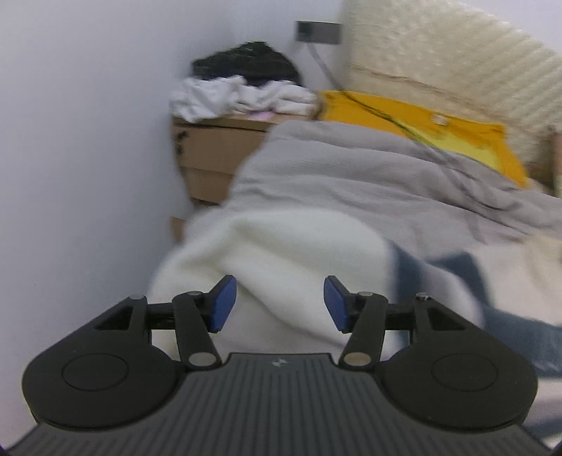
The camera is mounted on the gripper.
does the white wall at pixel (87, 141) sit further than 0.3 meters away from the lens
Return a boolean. True
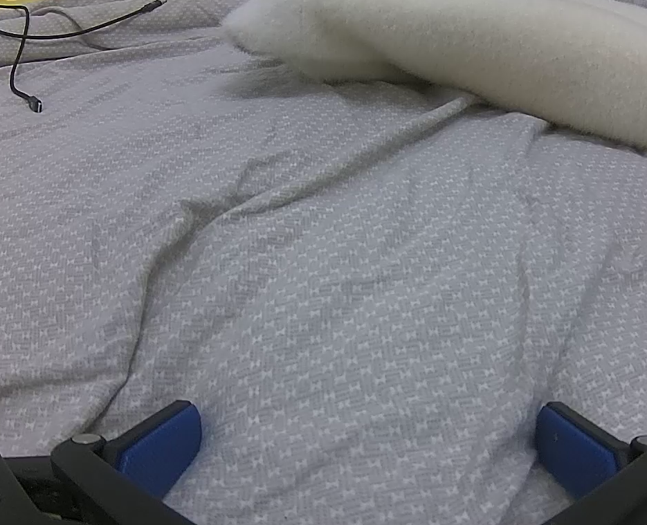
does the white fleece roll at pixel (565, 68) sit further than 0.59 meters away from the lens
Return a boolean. False
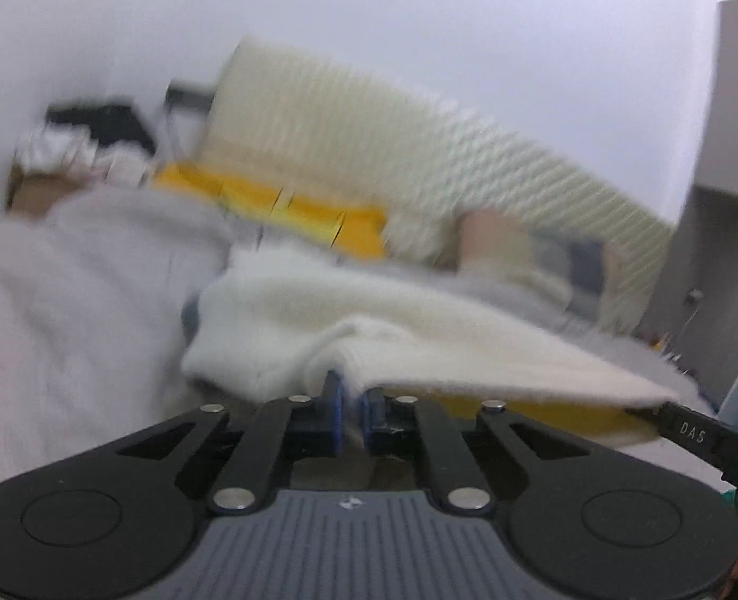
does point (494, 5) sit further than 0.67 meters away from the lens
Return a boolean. True
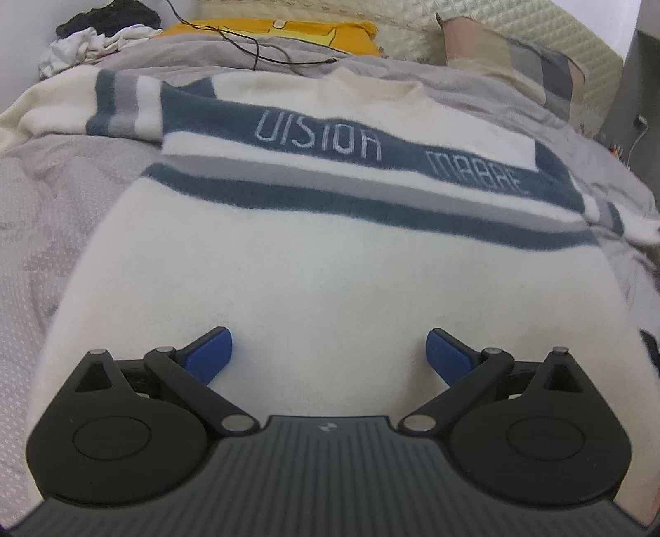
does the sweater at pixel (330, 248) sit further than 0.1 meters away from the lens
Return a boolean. True
